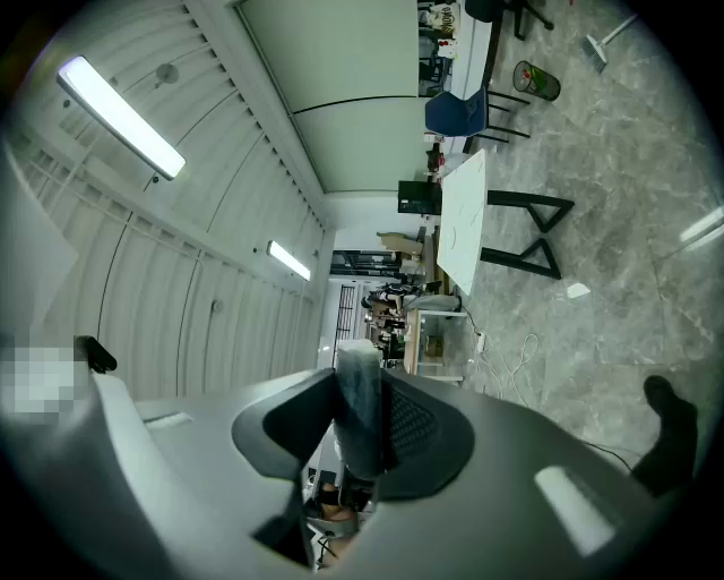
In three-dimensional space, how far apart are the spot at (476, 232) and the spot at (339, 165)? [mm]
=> 3109 millimetres
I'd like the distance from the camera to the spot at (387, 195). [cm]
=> The camera is 335.2 centimetres from the spot at (387, 195).
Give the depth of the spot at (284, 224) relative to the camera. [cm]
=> 282.6 centimetres, roughly.
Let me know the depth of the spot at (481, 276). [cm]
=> The spot at (481, 276) sits about 198.0 centimetres away.
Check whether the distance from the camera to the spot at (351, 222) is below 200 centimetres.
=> No.
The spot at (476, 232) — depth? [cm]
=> Looks like 73.4 centimetres.
